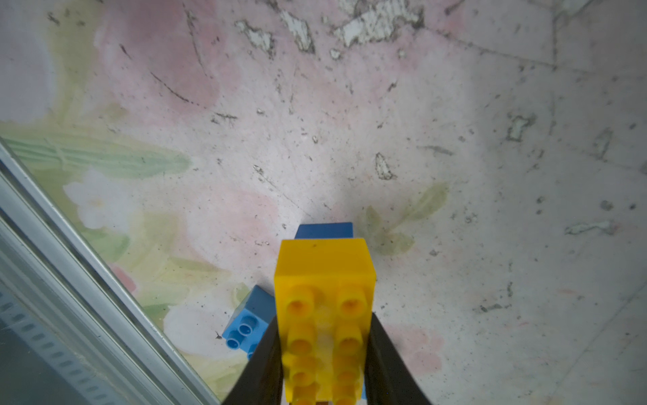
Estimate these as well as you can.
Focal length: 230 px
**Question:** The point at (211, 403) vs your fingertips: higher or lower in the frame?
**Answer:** Lower.

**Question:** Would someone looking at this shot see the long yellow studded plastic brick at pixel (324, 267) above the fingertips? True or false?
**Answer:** True.

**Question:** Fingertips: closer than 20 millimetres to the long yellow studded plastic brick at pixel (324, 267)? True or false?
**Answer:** False.

